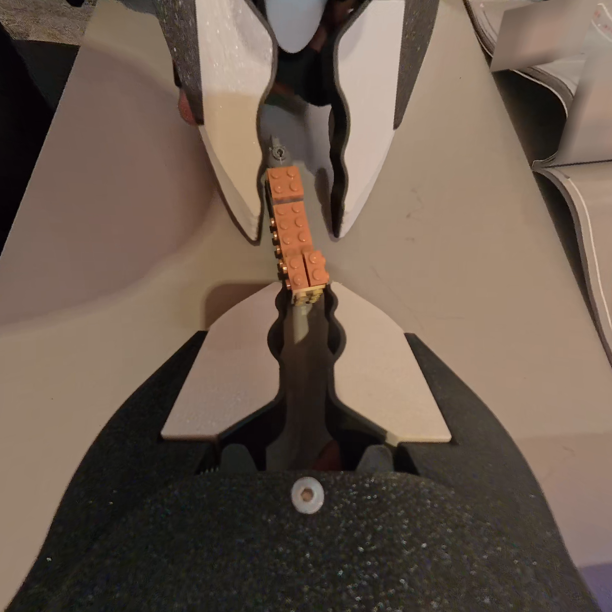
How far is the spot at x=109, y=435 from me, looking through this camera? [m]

The camera is 0.062 meters from the spot at x=109, y=435.

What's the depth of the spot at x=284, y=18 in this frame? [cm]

I'd say 11.0 centimeters.

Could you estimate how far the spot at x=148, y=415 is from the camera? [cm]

The spot at x=148, y=415 sits about 6.7 centimeters away.

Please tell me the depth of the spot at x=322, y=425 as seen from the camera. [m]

The depth is 0.141 meters.

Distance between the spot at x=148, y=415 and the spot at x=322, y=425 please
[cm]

Looks like 9.5 centimeters.

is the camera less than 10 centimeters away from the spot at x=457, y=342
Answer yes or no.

No

